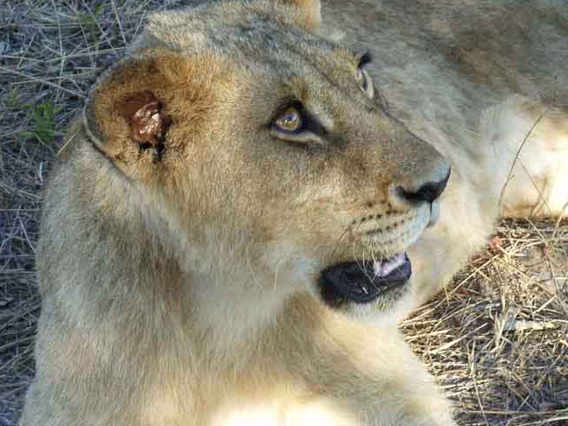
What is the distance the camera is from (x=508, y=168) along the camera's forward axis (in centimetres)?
404

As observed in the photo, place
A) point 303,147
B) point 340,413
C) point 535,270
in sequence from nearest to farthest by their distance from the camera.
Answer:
point 303,147, point 340,413, point 535,270

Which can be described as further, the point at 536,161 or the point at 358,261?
the point at 536,161

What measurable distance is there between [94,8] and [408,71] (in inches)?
84.4

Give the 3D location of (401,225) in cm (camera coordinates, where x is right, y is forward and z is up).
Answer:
(32, 247, -3)

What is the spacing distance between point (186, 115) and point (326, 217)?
47 centimetres

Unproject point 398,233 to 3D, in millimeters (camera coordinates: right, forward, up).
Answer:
(317, 2479, -56)

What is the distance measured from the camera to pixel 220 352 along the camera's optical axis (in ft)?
9.45

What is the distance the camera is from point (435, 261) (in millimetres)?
3623

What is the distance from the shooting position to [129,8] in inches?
202

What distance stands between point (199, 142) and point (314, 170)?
0.32m

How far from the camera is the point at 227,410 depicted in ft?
9.76

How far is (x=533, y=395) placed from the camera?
331cm

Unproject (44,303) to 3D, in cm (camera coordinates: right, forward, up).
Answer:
(-79, 300, -30)

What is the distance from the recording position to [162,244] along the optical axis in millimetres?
2627

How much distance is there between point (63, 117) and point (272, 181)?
2.60 metres

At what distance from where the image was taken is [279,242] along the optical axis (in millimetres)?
2539

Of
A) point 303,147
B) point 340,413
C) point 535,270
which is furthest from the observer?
point 535,270

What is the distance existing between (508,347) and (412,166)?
1386 mm

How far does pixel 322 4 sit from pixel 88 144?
5.57 feet

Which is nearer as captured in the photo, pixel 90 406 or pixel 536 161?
pixel 90 406

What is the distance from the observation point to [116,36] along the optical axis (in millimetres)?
5031
